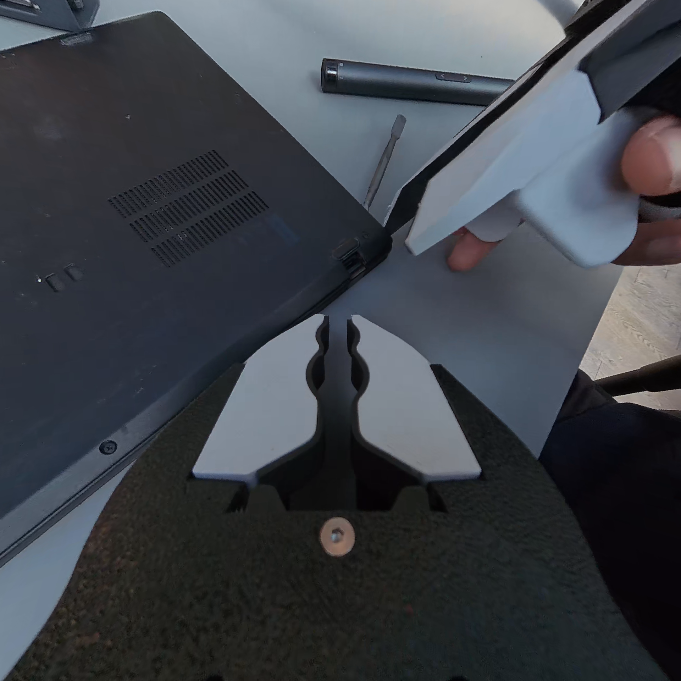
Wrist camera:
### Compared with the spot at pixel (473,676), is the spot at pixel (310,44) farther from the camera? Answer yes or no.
Yes

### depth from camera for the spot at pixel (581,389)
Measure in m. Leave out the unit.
0.298

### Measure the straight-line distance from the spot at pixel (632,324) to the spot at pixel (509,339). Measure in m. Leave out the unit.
1.597

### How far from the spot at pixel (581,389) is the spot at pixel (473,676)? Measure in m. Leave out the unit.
0.351

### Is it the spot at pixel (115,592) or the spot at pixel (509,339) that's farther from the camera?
spot at pixel (509,339)

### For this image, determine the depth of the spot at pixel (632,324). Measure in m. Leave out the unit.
1.255

